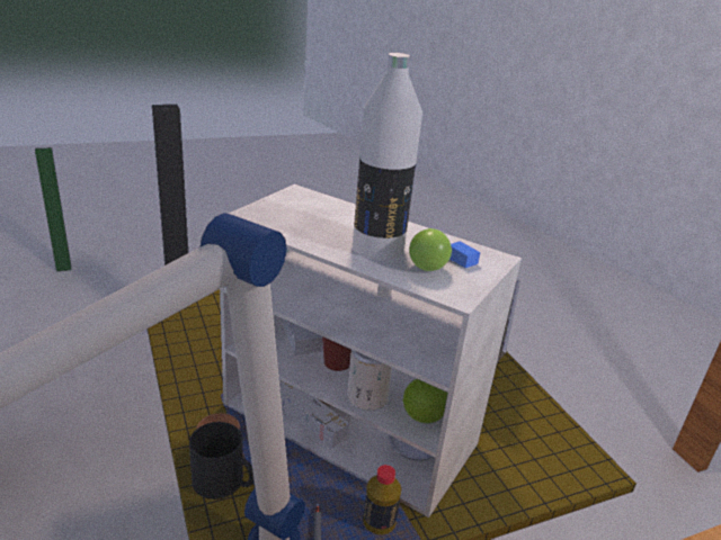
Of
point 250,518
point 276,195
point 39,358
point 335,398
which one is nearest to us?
point 39,358

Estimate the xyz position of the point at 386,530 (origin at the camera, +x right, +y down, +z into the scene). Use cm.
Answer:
(4.5, 43.8, 104.3)

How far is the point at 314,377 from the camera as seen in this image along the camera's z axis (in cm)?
116.4

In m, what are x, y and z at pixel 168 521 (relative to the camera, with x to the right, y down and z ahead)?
(-0.615, 0.806, 1.986)

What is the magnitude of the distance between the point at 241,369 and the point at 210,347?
739 mm

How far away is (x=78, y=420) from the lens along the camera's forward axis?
233.9 cm

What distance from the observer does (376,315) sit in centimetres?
111.2

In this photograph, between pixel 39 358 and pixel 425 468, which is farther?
pixel 425 468

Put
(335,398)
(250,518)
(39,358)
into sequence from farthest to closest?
(335,398), (250,518), (39,358)

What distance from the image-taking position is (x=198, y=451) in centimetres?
111.7

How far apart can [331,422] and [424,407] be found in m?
0.242

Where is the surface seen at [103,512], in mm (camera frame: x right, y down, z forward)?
(-828, 781, 1995)

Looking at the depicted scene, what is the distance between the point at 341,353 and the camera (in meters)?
1.161

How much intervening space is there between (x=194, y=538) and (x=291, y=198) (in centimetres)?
61.8

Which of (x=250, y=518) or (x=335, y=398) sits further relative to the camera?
(x=335, y=398)

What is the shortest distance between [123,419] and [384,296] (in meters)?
1.614

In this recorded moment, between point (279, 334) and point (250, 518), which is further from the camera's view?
point (279, 334)

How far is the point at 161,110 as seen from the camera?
2223 millimetres

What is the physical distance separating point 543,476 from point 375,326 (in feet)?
1.494

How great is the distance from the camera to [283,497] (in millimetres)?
909

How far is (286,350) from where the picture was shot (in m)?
1.230

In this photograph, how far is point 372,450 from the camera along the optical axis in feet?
3.947

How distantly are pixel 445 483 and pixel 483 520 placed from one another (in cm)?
8.9
